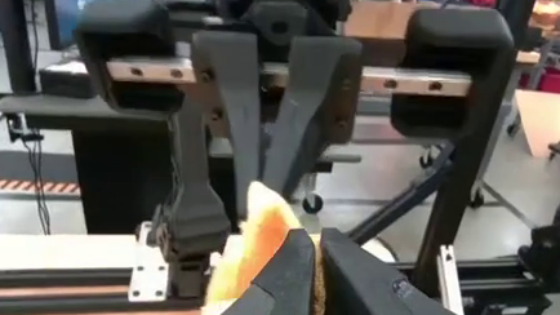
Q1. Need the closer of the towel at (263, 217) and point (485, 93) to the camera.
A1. Pretty sure it's the towel at (263, 217).

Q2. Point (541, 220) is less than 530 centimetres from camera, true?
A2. yes

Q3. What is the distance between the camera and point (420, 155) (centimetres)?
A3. Its depth is about 345 centimetres.

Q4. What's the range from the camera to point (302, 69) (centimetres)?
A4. 17 centimetres from the camera.

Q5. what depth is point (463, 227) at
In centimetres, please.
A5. About 252 centimetres from the camera.

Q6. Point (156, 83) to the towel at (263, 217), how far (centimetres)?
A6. Estimated: 11 centimetres.

